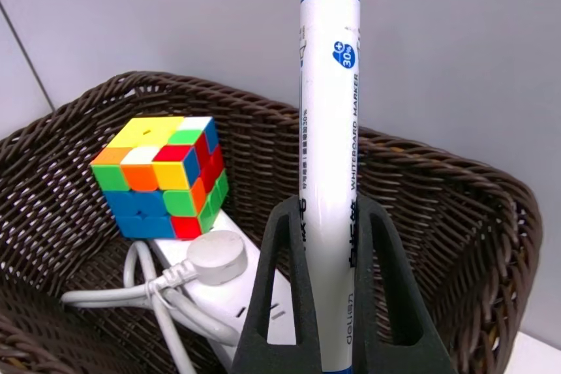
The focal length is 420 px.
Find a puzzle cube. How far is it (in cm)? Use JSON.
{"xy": [160, 166], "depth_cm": 22.7}
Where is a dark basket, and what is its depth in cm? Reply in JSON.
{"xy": [6, 239], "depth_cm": 26.5}
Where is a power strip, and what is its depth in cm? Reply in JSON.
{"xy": [223, 300], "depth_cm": 21.9}
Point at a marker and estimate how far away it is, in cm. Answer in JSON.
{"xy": [339, 138], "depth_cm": 11.3}
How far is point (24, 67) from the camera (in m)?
0.462
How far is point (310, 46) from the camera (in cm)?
11.1
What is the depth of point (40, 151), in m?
0.274
